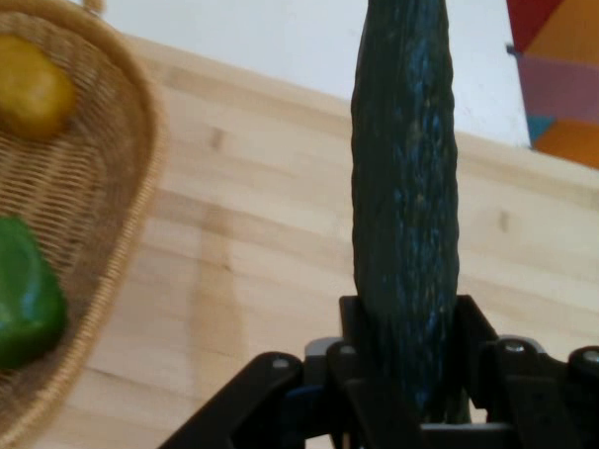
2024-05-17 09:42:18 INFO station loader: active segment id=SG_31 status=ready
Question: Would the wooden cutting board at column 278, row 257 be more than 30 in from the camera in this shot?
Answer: No

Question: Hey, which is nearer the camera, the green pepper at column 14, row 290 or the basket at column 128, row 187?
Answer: The green pepper

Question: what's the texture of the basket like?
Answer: it has a woven, wicker-like texture.

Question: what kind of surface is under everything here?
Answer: it's a light wooden surface with visible grain.

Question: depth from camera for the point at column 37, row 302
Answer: 13.5 in

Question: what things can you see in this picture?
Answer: a cucumber, a basket, a green pepper, a yellow fruit or veggie, black gripper fingers

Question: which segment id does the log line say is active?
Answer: SG_31

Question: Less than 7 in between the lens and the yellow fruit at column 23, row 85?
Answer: No

